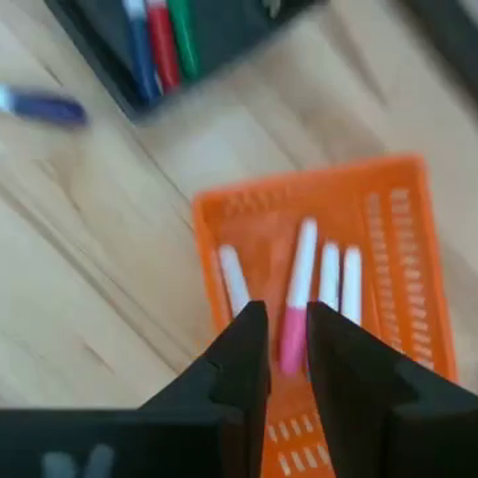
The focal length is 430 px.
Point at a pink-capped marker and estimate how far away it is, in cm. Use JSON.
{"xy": [291, 351], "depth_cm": 24.9}
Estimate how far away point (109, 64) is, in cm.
21.3
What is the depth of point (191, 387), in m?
0.064
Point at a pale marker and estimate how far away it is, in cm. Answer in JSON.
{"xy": [351, 296], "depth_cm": 25.1}
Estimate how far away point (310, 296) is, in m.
0.257
